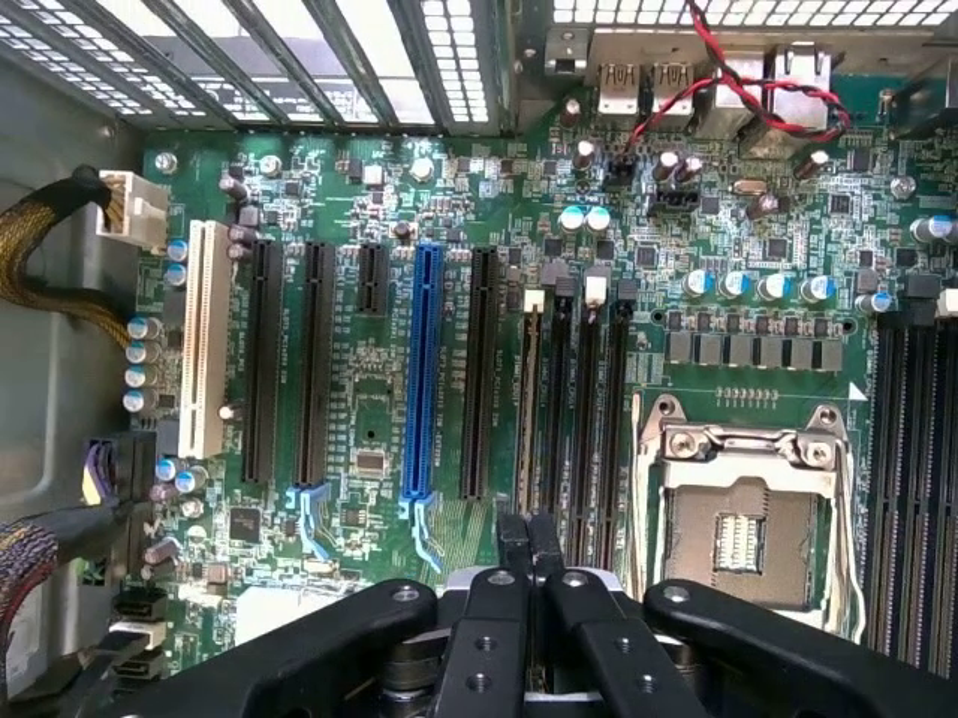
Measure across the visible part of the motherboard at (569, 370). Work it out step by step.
Physical size: about 27.2 cm
Opposite edges: (128, 392), (878, 356)
Size in the image = sqrt((878 - 128)^2 + (392 - 356)^2) = 751 px
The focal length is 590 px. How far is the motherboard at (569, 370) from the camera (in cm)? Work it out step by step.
Distance = focal length * physical size / size in the image = 590 * 27.2 / 751 = 21.4 cm
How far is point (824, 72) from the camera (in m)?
0.18
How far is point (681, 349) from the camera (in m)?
0.21
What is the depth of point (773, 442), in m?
0.21
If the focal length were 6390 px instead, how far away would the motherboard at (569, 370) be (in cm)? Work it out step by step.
Distance = focal length * physical size / size in the image = 6390 * 27.2 / 751 = 231.4 cm
